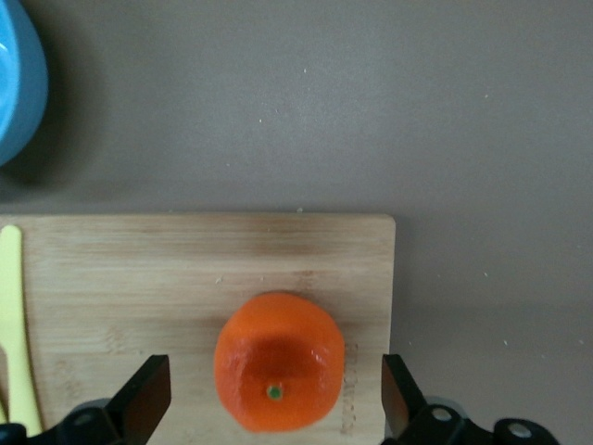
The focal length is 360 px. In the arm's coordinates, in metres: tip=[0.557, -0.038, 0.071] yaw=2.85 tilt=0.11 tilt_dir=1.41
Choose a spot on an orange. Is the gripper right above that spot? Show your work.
Orange: pixel (278, 363)
Spot straight below the gripper: (278, 342)
Gap right in the picture ~ 0.000 m
Gap up in the picture ~ -0.009 m
Picture right, in the arm's axes = (cos(yaw), sin(yaw)) = (cos(2.85), sin(2.85)) = (-0.958, 0.287)
Picture up, in the arm's axes = (-sin(yaw), cos(yaw)) = (-0.287, -0.958)
Move = gap right * picture right + gap up * picture up = 0.000 * (-0.958, 0.287) + (-0.009) * (-0.287, -0.958) = (0.003, 0.009) m
Goal = tip + move = (0.557, -0.038) + (0.003, 0.009) = (0.560, -0.029) m
Length of the move = sqrt(0.003**2 + 0.009**2) = 0.009 m
Lined up (within 0.02 m)? 0.009 < 0.02, so yes
